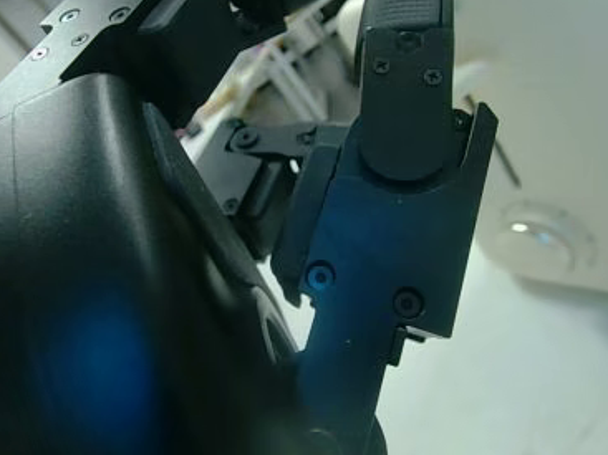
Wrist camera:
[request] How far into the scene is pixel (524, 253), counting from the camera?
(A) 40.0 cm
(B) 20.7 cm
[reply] B
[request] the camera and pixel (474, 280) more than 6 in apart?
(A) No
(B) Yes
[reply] B
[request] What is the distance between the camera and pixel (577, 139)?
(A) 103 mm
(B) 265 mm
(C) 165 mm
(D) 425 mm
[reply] C
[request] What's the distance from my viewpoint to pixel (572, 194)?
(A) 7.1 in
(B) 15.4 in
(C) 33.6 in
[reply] A
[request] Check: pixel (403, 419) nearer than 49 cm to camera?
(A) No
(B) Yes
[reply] B
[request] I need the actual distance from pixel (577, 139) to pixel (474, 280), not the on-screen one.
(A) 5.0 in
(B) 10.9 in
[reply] A
